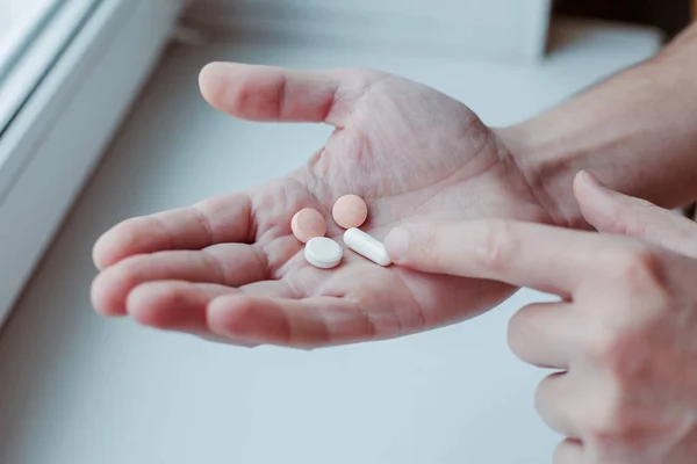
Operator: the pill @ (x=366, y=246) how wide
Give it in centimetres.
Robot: About 0.7 centimetres.
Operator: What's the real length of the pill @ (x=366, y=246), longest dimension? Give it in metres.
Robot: About 0.018 metres.
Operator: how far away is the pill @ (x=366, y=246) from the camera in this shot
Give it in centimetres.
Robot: About 43.4 centimetres.
